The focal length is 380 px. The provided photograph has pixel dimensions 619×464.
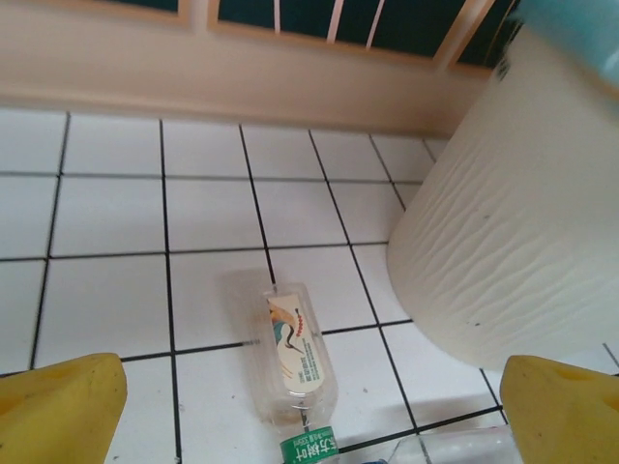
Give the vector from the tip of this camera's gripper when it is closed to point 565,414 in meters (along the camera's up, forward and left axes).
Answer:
(0.000, -0.022, -0.048)

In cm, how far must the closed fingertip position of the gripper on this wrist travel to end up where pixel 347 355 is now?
28.1

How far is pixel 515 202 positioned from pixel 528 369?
212mm

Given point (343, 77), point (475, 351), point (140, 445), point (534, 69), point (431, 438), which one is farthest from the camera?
point (343, 77)

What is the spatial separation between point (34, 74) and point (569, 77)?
1.700ft

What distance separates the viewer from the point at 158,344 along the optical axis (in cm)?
31.8

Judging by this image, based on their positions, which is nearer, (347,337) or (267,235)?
(347,337)

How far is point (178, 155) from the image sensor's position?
1.473ft

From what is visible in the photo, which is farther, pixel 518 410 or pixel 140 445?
pixel 140 445

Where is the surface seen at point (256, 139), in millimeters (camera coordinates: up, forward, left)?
(125, 505, 67)

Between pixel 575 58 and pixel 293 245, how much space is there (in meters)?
0.289

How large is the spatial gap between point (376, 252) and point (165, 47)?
34.5 centimetres

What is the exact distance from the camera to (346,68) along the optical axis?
0.527 metres

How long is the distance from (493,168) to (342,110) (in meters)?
0.346

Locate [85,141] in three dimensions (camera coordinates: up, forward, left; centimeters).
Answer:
(10.3, 42.2, 24.7)

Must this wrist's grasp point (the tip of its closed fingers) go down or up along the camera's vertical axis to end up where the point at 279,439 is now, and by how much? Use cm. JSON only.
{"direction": "down", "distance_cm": 12.8}

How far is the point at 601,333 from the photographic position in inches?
11.66

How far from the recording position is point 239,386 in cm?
31.7

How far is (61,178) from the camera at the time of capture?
38.6 cm

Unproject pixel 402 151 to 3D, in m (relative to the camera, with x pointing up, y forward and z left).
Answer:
(0.127, 0.587, -0.146)

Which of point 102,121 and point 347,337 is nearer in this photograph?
point 347,337

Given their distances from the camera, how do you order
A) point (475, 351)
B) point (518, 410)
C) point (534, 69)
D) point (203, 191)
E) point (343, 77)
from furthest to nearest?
1. point (343, 77)
2. point (203, 191)
3. point (475, 351)
4. point (534, 69)
5. point (518, 410)

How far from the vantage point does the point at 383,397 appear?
34.6cm

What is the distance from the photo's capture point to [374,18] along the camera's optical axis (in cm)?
48.0

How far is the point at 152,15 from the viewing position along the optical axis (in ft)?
1.364

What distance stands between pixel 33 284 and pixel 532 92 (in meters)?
0.402

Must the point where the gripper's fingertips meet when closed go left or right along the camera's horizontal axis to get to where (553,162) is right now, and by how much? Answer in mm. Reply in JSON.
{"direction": "right", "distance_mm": 151}
